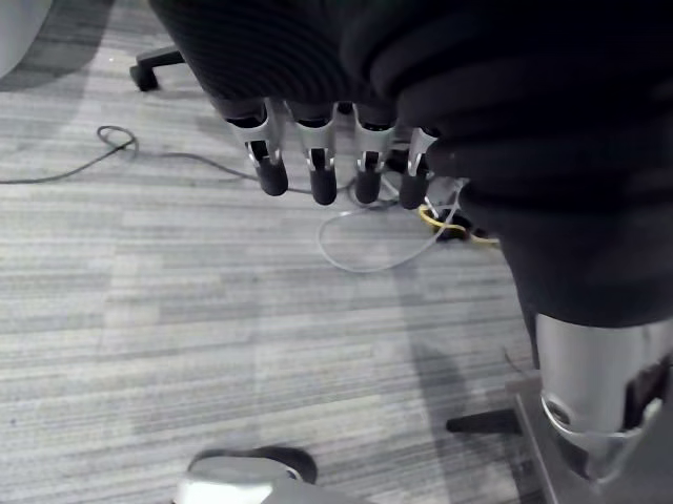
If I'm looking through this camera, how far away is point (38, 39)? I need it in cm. 79.5 cm
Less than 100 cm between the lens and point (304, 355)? Yes
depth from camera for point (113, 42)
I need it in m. 0.853 m
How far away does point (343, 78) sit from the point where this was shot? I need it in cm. 7.9 cm
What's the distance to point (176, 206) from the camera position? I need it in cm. 69.7 cm
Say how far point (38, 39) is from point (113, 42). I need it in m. 0.171 m
